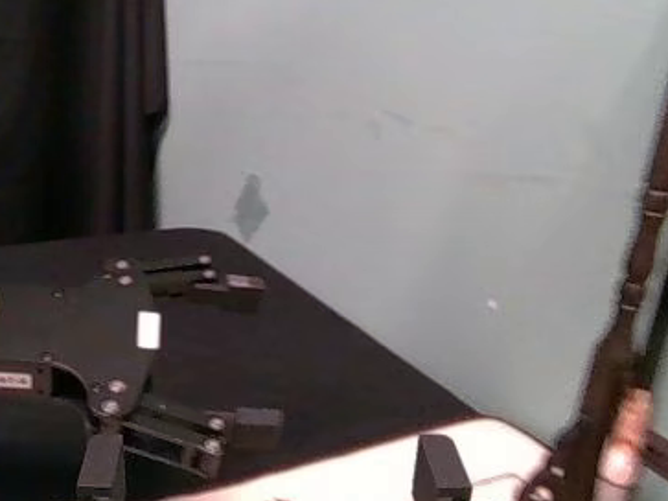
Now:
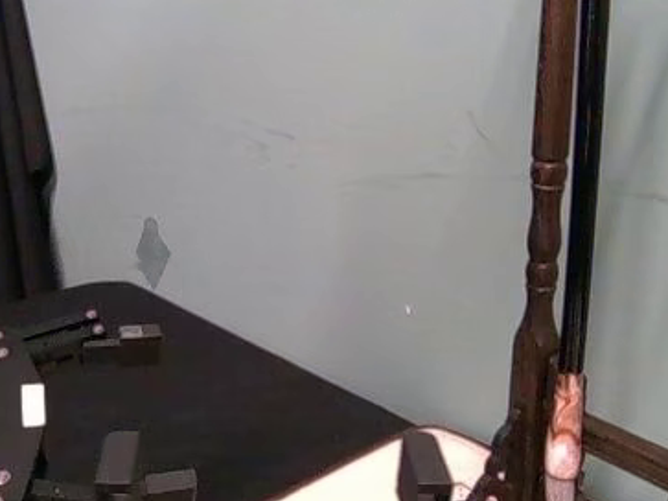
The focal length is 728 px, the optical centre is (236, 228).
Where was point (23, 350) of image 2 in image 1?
[143, 281]
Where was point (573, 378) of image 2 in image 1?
[643, 395]
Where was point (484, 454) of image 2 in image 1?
[539, 449]
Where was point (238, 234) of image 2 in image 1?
[337, 205]
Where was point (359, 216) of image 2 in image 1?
[460, 207]
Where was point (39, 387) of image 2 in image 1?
[155, 316]
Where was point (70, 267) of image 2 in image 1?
[169, 210]
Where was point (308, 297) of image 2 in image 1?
[396, 276]
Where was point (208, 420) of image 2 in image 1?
[284, 374]
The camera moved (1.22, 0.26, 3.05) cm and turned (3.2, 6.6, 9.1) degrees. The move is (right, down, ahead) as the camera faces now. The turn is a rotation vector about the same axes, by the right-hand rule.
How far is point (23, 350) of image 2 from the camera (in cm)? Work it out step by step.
Match in image 1: (143, 281)
Lens distortion: small
Corrected for the turn = (143, 281) rotated by (-3.2, -6.6, -9.1) degrees = (69, 345)
Shift in x = 69 - 23 = 46 px
Pixels from centre = 69 - 236 = -167 px
Depth = (focal length * move right - pixels from centre * move ahead) / shift = (728 * 1.22 - (-167) * 3.05) / 46 = (888.16 - (-509.35)) / 46 = 1397.51 / 46 = 30.4 cm
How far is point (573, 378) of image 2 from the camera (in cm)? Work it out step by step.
Match in image 1: (643, 395)
Lens distortion: small
Corrected for the turn = (643, 395) rotated by (-3.2, -6.6, -9.1) degrees = (566, 370)
Shift in y = 370 - 378 = -8 px, too small to triangulate
Depth by eye ≈ 26.2 cm
